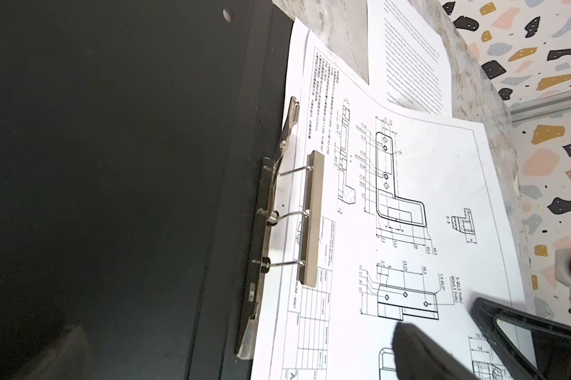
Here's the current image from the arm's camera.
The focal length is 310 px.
1. Quick one: depth of the metal clip at pixel 312,215?
Options: 0.054m | 0.163m | 0.094m | 0.281m
0.163m
2. Which way should the end effector shift to line up with the metal clip at pixel 312,215, left or right?
Options: left | right
right
